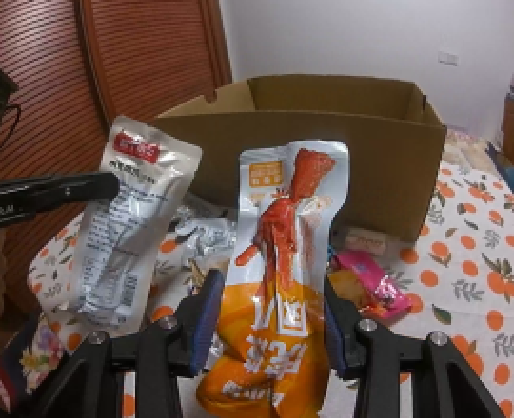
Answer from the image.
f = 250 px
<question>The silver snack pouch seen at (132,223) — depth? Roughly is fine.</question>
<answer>around 168 millimetres</answer>
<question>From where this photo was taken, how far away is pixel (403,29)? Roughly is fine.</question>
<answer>around 1286 millimetres</answer>
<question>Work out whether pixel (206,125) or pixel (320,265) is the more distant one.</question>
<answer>pixel (206,125)</answer>
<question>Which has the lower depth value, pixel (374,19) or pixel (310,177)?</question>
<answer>pixel (310,177)</answer>
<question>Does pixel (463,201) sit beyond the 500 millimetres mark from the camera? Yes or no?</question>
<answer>no</answer>
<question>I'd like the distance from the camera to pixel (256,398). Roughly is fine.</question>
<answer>around 88 millimetres</answer>
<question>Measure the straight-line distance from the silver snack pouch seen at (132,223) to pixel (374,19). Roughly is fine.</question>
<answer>around 2150 millimetres</answer>
